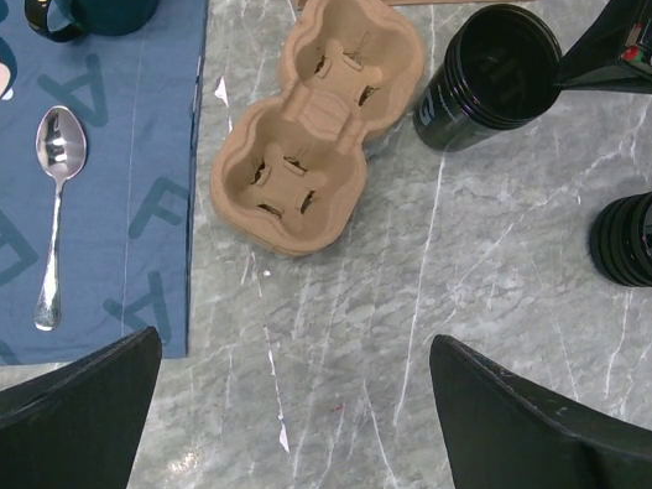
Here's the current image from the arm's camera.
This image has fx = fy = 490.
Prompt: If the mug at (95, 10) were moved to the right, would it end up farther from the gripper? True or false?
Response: False.

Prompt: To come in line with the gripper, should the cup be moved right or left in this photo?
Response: Left.

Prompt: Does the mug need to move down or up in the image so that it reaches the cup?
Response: Down.

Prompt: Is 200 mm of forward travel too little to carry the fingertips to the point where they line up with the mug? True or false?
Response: True.

